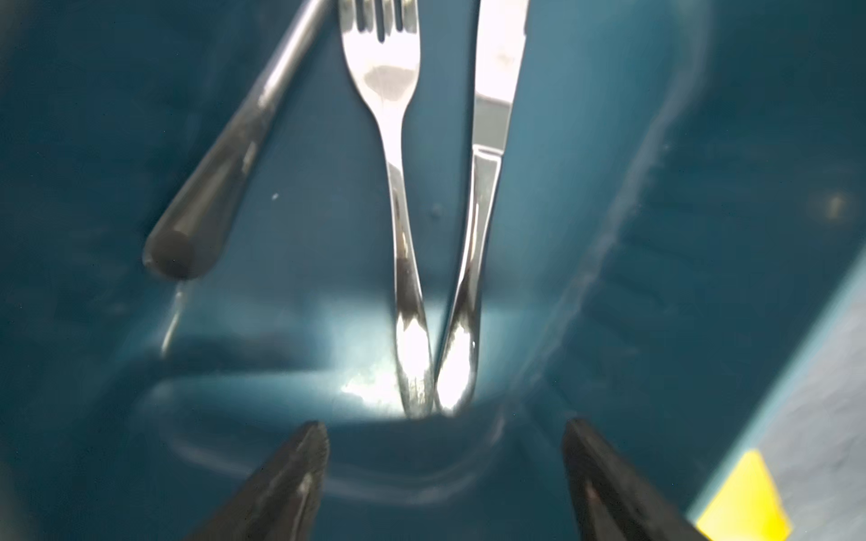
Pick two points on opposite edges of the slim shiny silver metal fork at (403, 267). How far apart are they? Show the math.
Actual size ≈ 12.8 cm
Edge pixels: (381, 41), (418, 417)
Apparent size = √((418 - 381)² + (417 - 41)²) = 378 px
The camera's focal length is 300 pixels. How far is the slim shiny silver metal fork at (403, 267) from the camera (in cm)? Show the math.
Distance from the camera = focal length × actual size / apparent size = 300 × 12.8 / 378 = 10.2 cm
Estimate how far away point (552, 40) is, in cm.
10.4
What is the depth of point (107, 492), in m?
0.090
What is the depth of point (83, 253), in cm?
7.3
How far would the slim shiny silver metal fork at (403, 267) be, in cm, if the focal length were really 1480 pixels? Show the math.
Distance from the camera = focal length × actual size / apparent size = 1480 × 12.8 / 378 = 50.1 cm
